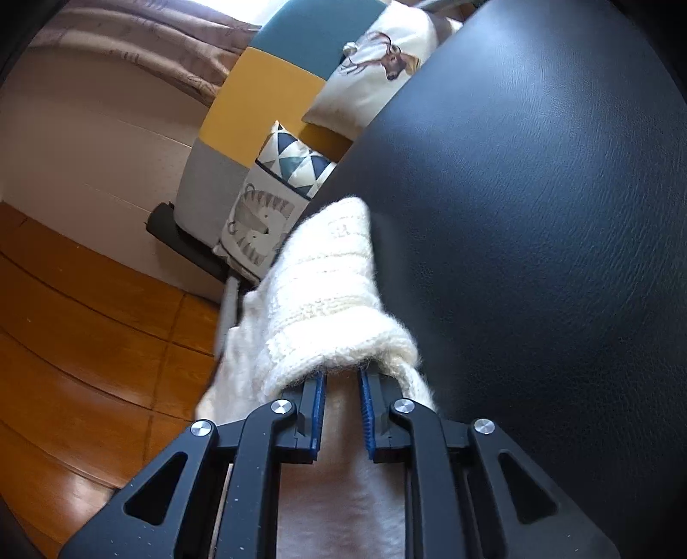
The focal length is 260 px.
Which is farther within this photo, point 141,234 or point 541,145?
point 141,234

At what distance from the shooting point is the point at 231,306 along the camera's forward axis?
845 mm

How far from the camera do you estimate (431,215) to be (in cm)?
15.1

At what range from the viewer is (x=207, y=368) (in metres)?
1.16

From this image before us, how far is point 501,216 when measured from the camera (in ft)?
0.35

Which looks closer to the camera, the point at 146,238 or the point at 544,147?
the point at 544,147

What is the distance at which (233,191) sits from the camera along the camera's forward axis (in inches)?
32.48

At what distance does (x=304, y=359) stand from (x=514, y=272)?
0.310 feet

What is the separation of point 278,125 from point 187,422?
118.9 centimetres

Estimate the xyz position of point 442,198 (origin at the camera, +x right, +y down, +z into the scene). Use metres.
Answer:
(0.064, -0.054, 0.147)

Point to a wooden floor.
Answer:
(86, 323)

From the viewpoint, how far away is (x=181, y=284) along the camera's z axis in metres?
1.35

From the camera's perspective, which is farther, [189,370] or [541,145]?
[189,370]

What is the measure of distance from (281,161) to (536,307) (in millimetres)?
740

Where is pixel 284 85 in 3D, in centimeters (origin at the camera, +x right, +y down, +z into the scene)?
(-16.6, -61.2, 62.4)

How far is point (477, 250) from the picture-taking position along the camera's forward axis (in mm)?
116

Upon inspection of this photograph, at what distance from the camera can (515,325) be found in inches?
3.44

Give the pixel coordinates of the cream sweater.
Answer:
(326,293)

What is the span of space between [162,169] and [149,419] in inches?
43.29
